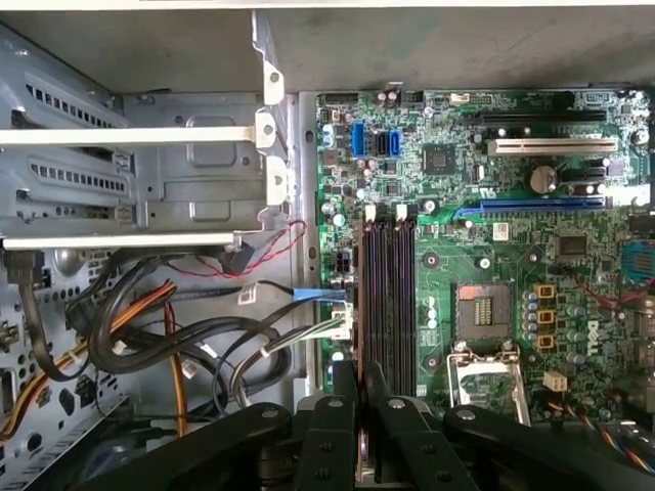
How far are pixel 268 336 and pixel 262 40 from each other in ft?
0.628

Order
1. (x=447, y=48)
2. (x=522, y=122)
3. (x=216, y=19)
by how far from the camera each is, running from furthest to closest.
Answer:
1. (x=522, y=122)
2. (x=447, y=48)
3. (x=216, y=19)

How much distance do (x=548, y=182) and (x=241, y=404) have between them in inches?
10.20

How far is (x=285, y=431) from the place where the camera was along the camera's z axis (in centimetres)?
10.1

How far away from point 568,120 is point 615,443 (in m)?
0.234

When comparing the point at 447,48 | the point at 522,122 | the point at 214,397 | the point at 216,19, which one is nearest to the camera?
the point at 216,19

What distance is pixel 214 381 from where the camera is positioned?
0.832 feet

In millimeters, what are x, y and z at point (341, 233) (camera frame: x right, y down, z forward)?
(9, -11, 288)

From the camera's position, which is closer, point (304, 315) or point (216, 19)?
point (216, 19)

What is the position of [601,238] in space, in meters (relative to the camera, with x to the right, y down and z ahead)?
(0.202, -0.008, 0.297)

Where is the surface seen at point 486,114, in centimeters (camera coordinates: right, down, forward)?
(10.9, -9.4, 27.8)

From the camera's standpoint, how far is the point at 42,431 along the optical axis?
0.703ft

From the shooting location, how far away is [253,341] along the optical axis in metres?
0.303

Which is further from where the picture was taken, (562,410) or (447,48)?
(562,410)

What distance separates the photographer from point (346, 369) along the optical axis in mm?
149

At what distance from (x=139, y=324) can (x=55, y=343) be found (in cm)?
7.1

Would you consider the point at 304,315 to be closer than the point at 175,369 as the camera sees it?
No

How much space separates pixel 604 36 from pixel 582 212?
123 millimetres

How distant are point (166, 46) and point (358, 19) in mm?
101

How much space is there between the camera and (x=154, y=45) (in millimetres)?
207

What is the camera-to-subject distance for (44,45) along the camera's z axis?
19.8 centimetres

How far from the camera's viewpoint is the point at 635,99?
11.43 inches

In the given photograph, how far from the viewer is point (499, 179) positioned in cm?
28.9
